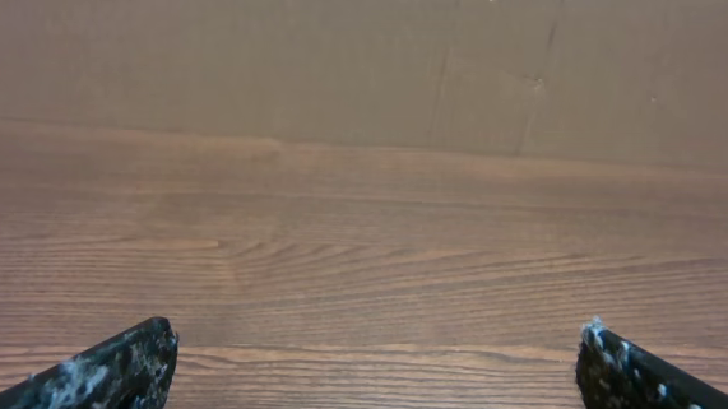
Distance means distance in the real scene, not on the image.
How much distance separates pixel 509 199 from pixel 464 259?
6.09 inches

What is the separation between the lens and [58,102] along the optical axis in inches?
22.00

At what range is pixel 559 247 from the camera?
0.43 meters

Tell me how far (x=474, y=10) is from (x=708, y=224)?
16.14 inches

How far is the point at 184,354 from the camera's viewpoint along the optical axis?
28.6cm

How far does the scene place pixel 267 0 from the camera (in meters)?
0.52

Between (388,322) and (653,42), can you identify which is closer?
(388,322)

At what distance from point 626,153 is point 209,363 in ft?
2.25

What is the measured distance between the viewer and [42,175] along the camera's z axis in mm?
463

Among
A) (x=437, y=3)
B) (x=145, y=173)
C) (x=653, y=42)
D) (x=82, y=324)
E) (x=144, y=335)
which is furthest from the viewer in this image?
(x=653, y=42)

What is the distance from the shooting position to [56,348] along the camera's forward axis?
0.929ft

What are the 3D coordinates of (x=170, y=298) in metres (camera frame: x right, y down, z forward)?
(-0.150, 0.073, 0.328)

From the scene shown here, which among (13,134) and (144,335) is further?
(13,134)

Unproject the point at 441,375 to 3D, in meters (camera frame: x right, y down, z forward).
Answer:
(0.055, 0.119, 0.288)

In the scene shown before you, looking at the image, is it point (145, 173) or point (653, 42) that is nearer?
point (145, 173)

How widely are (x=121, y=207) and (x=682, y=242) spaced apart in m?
0.62

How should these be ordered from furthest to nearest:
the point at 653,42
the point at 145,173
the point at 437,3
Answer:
the point at 653,42 → the point at 437,3 → the point at 145,173

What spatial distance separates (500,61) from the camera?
57.5 cm

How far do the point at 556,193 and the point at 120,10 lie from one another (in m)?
0.60

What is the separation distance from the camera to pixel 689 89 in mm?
614

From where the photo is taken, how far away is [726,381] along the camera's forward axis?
0.991 feet

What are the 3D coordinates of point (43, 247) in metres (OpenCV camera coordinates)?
(-0.274, 0.037, 0.365)

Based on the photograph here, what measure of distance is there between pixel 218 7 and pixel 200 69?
0.08 metres
